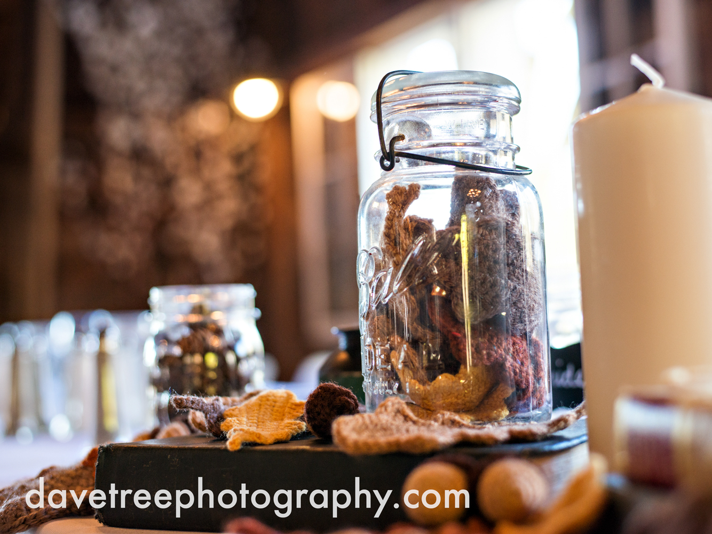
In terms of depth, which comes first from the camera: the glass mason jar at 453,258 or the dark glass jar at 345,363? the glass mason jar
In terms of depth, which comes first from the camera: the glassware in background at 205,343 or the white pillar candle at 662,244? the white pillar candle
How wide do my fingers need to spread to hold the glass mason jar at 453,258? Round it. about 4 inches
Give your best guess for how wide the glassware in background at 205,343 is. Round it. about 4 inches
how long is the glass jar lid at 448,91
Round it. about 3 inches
